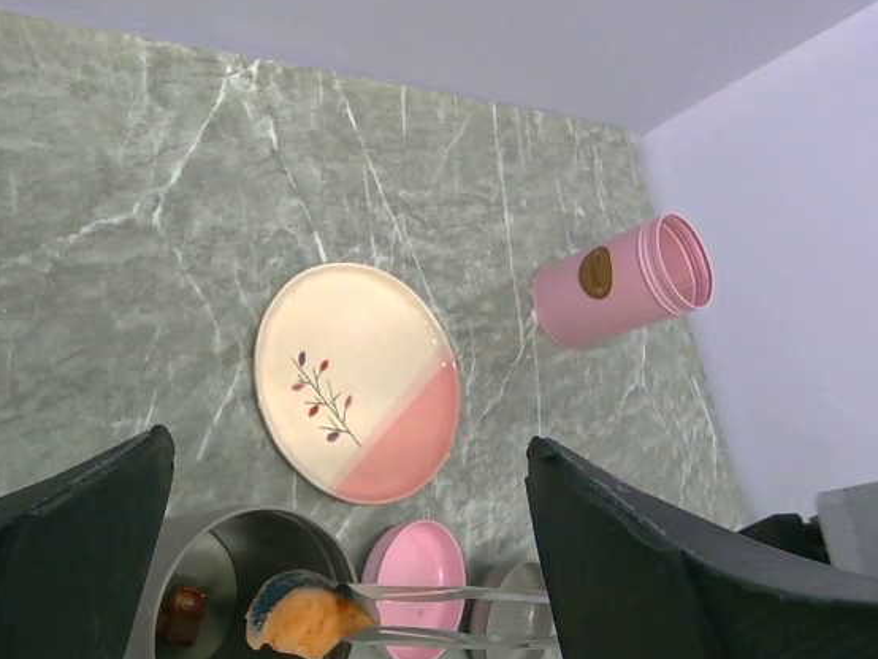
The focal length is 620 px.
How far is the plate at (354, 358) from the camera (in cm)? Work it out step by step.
Physical span ≈ 20.9 cm
Edges: (346, 263), (368, 504)
Apparent span = √((368 − 346)² + (504 − 263)²) = 242 px
Distance from the camera = focal length × physical span ÷ apparent span = 620 × 20.9 ÷ 242 = 53.5 cm
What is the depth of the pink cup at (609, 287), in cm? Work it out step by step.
Physical span ≈ 18.7 cm
Edges: (536, 315), (705, 253)
Apparent span = √((705 − 536)² + (315 − 253)²) = 180 px
Distance from the camera = focal length × physical span ÷ apparent span = 620 × 18.7 ÷ 180 = 64.4 cm
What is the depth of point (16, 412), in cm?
38.0
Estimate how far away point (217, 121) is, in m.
0.515
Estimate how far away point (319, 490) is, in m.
0.494
